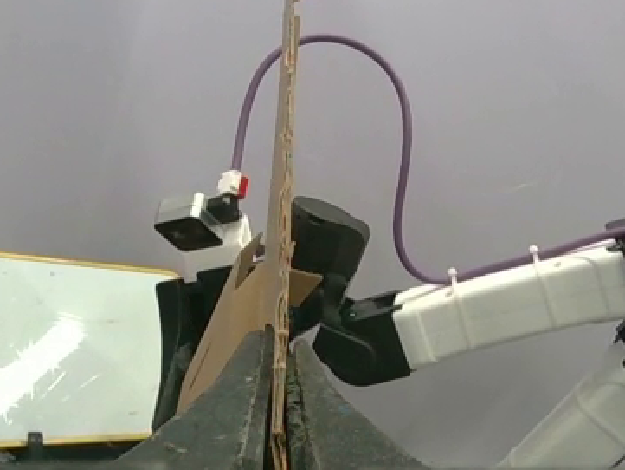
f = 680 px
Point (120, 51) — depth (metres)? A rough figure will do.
0.83 m
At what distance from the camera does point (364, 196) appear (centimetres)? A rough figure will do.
82 cm
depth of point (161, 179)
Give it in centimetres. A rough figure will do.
86 cm
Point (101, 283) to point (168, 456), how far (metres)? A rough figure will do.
0.73 m
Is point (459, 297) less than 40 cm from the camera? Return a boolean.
false
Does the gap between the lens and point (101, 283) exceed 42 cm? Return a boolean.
true
